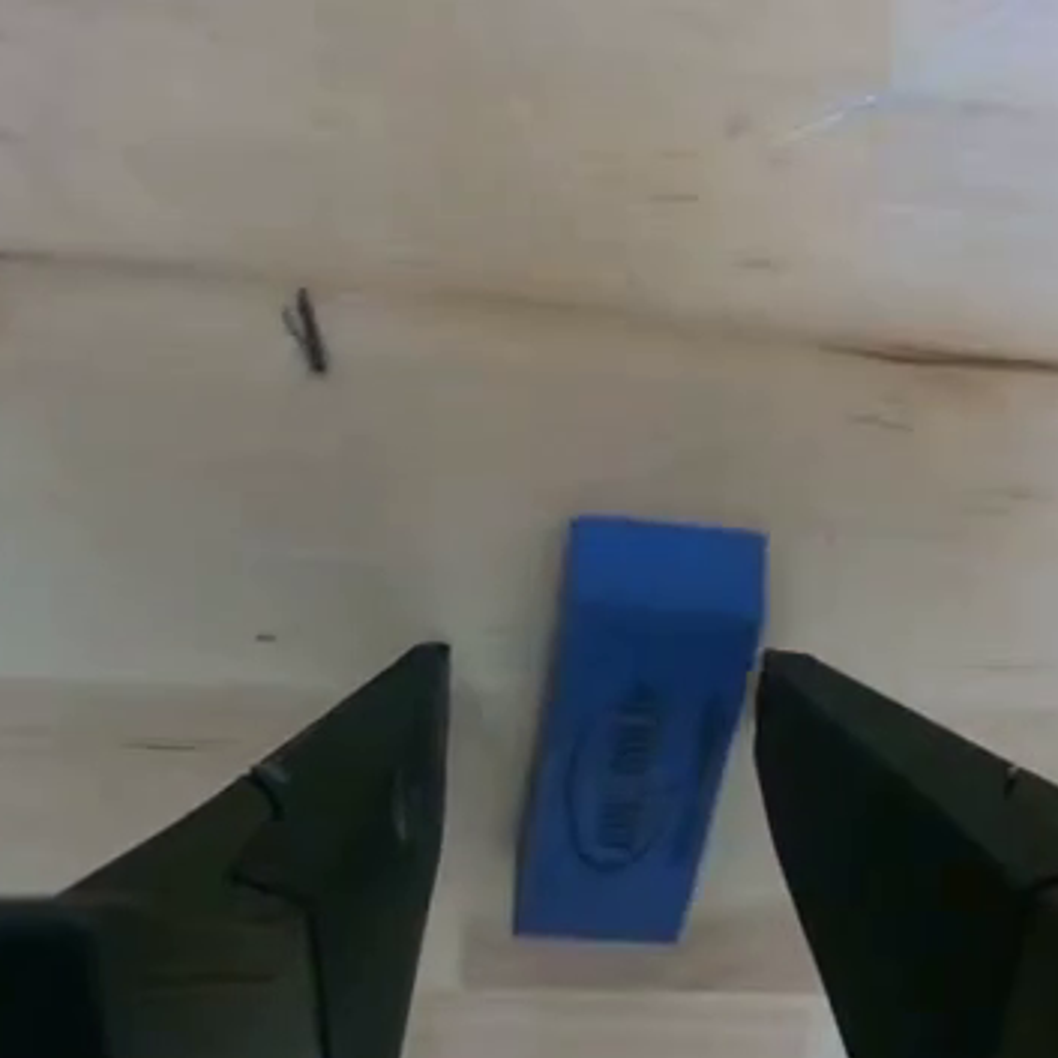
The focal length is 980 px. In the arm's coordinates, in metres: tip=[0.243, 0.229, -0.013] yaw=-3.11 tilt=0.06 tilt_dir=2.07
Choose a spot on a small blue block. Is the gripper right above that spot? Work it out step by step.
Small blue block: at (639, 729)
Spot straight below the gripper: (619, 697)
Gap right in the picture: about 0.002 m
Gap up in the picture: about -0.002 m
Picture right, in the arm's axes = (cos(yaw), sin(yaw)) = (cos(-3.11), sin(-3.11)) = (-1.000, -0.032)
Picture up, in the arm's axes = (-sin(yaw), cos(yaw)) = (0.032, -1.000)
Move = gap right * picture right + gap up * picture up = 0.002 * (-1.000, -0.032) + (-0.002) * (0.032, -1.000) = (-0.002, 0.002) m
New position = tip + move = (0.243, 0.229) + (-0.002, 0.002) = (0.241, 0.231) m
Length of the move = sqrt((-0.002)^2 + 0.002^2) = 0.003 m
Lined up (within 0.02 m)? 0.003 < 0.02, so yes
